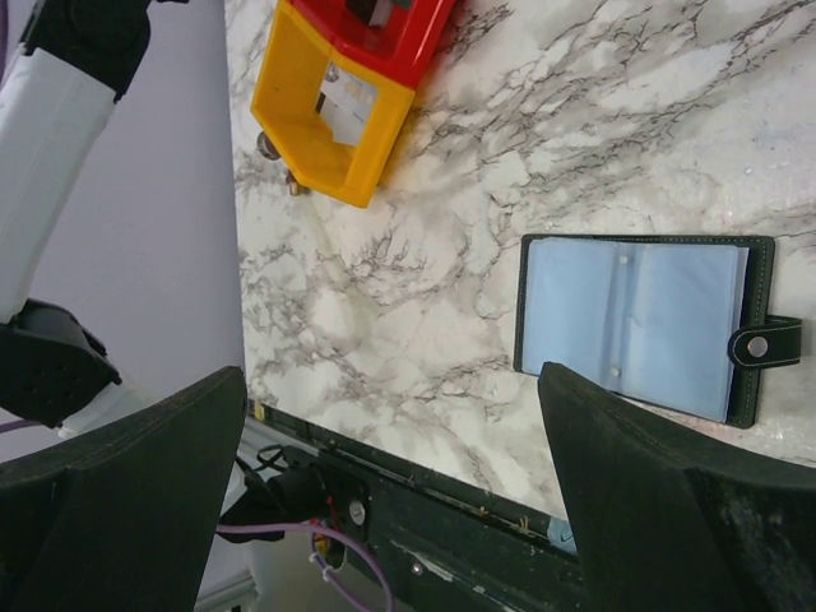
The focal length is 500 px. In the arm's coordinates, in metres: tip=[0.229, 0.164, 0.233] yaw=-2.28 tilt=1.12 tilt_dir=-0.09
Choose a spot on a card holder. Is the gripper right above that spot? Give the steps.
Card holder: pixel (766, 341)
Spot straight below the gripper: (685, 329)
Error right in the picture ≈ 0.044 m
Error up in the picture ≈ -0.002 m
Picture right, in the arm's axes = (cos(yaw), sin(yaw)) = (cos(-2.28), sin(-2.28)) = (-0.651, -0.759)
Picture up, in the arm's axes = (-sin(yaw), cos(yaw)) = (0.759, -0.651)
Move = error right * picture right + error up * picture up = 0.044 * (-0.651, -0.759) + (-0.002) * (0.759, -0.651) = (-0.030, -0.032) m
Target = tip + move = (0.229, 0.164) + (-0.030, -0.032) = (0.199, 0.132) m
Length of the move = sqrt((-0.030)^2 + (-0.032)^2) = 0.044 m
Lined up (within 0.02 m)? 0.044 >= 0.02, so no
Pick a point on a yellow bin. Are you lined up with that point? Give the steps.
Yellow bin: pixel (341, 171)
Spot straight below the gripper: (685, 329)
Error right in the picture ≈ -0.313 m
Error up in the picture ≈ 0.140 m
Picture right, in the arm's axes = (cos(yaw), sin(yaw)) = (cos(-2.28), sin(-2.28)) = (-0.651, -0.759)
Picture up, in the arm's axes = (-sin(yaw), cos(yaw)) = (0.759, -0.651)
Move = error right * picture right + error up * picture up = -0.313 * (-0.651, -0.759) + 0.140 * (0.759, -0.651) = (0.310, 0.146) m
Target = tip + move = (0.229, 0.164) + (0.310, 0.146) = (0.539, 0.310) m
Length of the move = sqrt(0.310^2 + 0.146^2) = 0.343 m
Lined up (within 0.02 m)? 0.343 >= 0.02, so no
